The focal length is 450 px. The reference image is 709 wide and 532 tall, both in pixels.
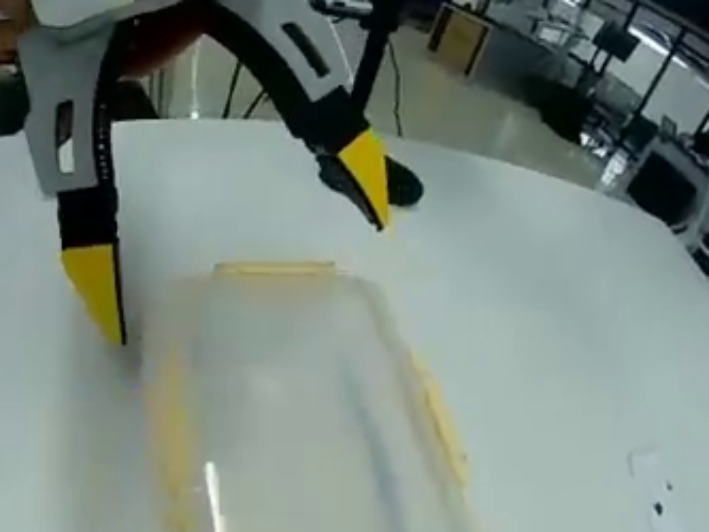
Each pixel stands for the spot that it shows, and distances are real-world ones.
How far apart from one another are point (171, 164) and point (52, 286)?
0.180 metres

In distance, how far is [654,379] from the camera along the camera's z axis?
38.7cm

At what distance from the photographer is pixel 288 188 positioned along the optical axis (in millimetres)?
413

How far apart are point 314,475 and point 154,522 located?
0.288 ft

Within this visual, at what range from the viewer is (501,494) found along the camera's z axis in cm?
23.9

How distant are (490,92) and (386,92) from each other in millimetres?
1833

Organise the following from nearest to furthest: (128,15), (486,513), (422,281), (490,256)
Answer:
(128,15)
(486,513)
(422,281)
(490,256)

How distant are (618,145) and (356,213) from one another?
486.4 cm

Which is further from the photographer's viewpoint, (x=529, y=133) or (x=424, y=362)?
(x=529, y=133)

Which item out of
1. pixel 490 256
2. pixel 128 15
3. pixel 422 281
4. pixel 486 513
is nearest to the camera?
pixel 128 15

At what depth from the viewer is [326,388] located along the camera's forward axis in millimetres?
261

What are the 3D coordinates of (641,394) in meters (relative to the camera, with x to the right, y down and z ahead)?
(0.284, 0.105, 0.361)

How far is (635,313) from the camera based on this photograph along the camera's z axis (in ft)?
1.528

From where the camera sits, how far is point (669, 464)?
0.307 m

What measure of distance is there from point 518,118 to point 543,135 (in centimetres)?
29.2

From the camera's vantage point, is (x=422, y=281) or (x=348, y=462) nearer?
(x=348, y=462)

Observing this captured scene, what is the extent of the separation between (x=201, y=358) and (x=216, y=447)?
0.059 metres

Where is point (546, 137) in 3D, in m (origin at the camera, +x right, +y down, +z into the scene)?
(1.802, -1.298, 3.886)

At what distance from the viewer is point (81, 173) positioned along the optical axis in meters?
0.140

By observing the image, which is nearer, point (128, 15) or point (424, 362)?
point (128, 15)

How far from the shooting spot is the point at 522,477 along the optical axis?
254mm

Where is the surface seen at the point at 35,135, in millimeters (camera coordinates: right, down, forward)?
(-112, -56, 129)

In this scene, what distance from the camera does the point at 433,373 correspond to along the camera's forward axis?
295 mm
